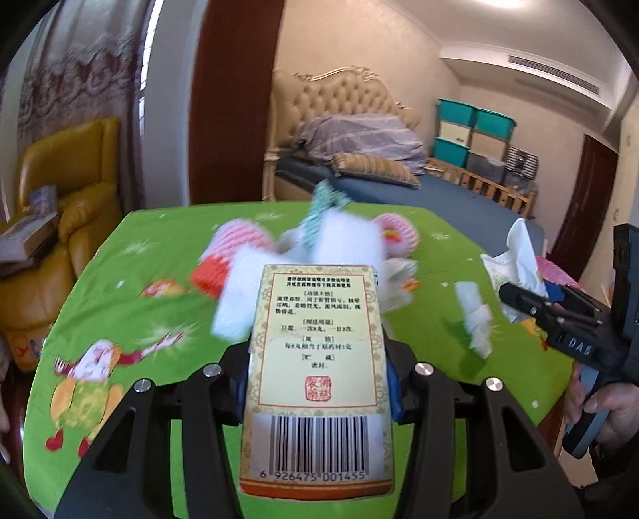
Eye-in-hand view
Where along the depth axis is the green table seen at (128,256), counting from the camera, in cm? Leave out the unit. 32.9
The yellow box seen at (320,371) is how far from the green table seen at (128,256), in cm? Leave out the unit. 41.1
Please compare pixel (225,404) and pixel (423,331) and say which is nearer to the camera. pixel (225,404)
